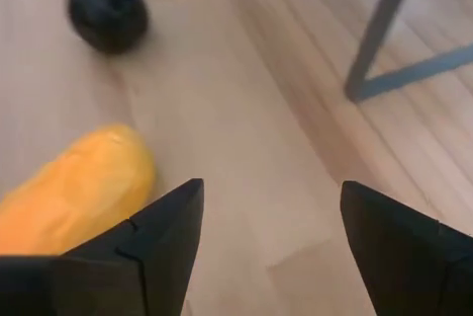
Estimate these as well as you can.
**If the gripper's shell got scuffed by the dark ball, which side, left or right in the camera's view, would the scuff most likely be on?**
left

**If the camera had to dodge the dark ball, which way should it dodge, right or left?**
right

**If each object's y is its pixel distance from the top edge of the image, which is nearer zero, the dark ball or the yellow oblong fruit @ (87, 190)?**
the dark ball

